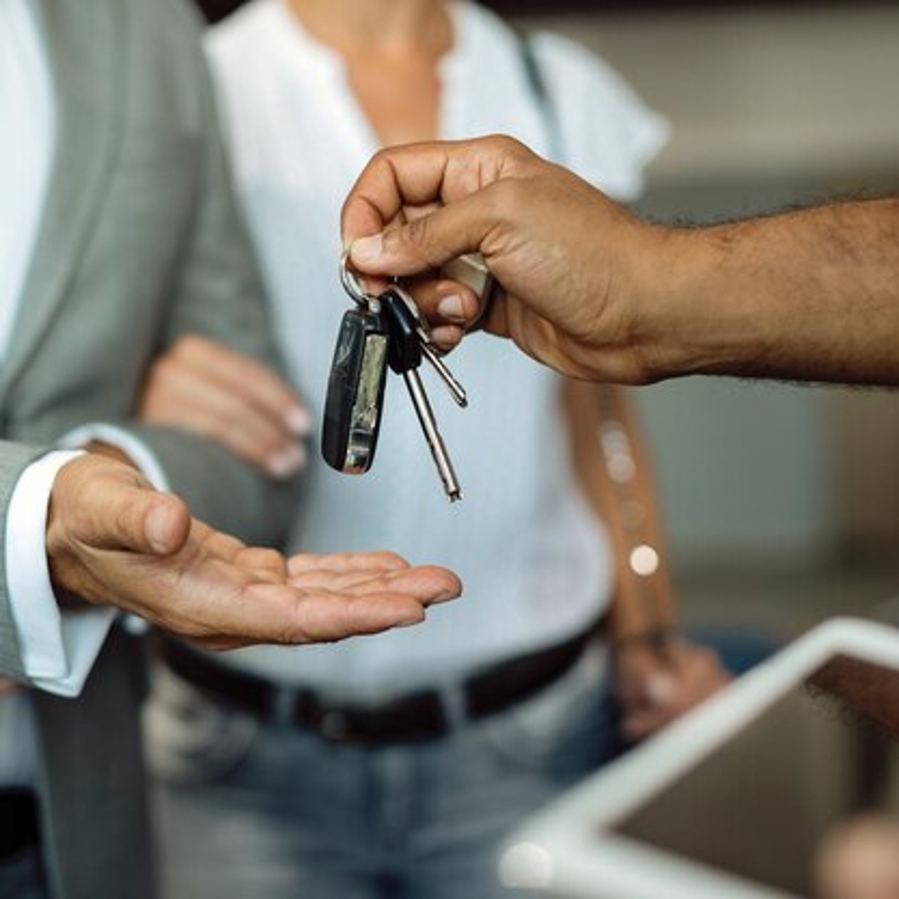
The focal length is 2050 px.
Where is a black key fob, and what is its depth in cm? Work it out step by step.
Position in the image: (356, 393)
Opposite edges: (346, 473), (367, 309)
Span in the image = √((367 − 346)² + (473 − 309)²) = 165 px
Real span ≈ 6.5 cm
Depth = focal length × real span ÷ span in the image = 2050 × 6.5 ÷ 165 = 80.8 cm
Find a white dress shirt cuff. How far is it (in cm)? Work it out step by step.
Position in the image: (37, 598)
Opposite edges: (26, 468), (65, 695)
Span in the image = √((65 − 26)² + (695 − 468)²) = 230 px
Real span ≈ 9.4 cm
Depth = focal length × real span ÷ span in the image = 2050 × 9.4 ÷ 230 = 83.8 cm
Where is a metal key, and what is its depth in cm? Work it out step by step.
Position in the image: (406, 367)
Opposite edges: (393, 285), (458, 499)
Span in the image = √((458 − 393)² + (499 − 285)²) = 224 px
Real span ≈ 8.7 cm
Depth = focal length × real span ÷ span in the image = 2050 × 8.7 ÷ 224 = 79.6 cm
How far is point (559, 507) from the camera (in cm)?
121.1
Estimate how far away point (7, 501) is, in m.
0.82
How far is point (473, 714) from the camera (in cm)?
114.9
